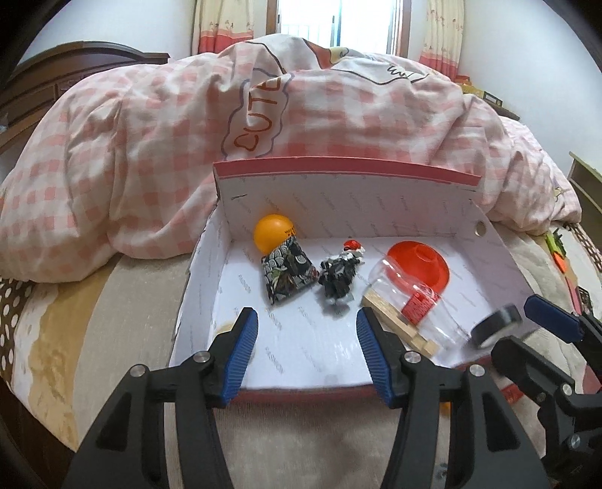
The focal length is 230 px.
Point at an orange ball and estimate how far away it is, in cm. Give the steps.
Position in the image: (274, 233)
Opposite edges: (254, 243), (288, 218)
Apparent size = sqrt((288 - 254)**2 + (243 - 218)**2) = 42 px
Actual size ~ 3.5 cm
Depth = focal length * actual size / apparent size = 230 * 3.5 / 42 = 19.2 cm
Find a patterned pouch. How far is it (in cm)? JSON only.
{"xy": [288, 276], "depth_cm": 16.4}
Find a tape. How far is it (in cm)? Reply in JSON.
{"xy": [496, 329], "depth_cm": 10.6}
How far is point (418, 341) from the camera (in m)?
0.132
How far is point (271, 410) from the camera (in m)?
0.117
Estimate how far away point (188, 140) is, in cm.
18.5
